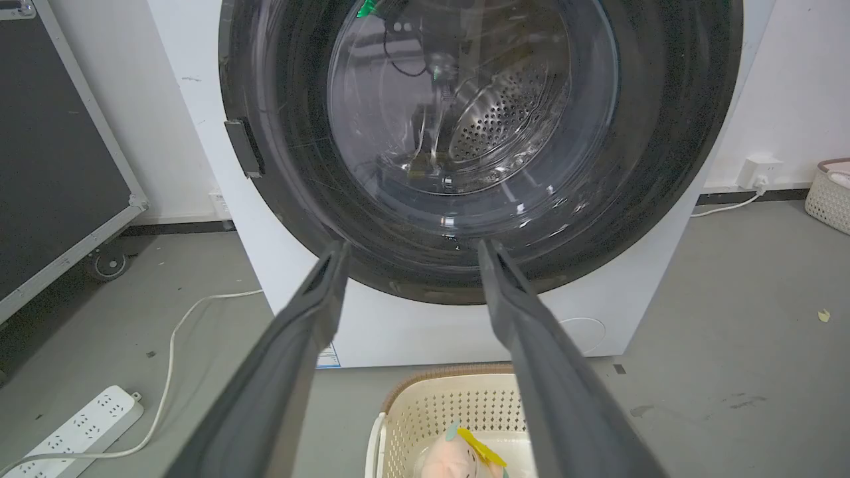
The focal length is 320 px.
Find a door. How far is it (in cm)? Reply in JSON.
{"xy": [664, 165], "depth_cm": 33.0}
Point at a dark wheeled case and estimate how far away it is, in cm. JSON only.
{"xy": [60, 145], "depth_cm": 73.6}
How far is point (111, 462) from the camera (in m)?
0.520
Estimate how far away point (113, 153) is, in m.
0.873
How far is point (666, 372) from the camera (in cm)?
58.5
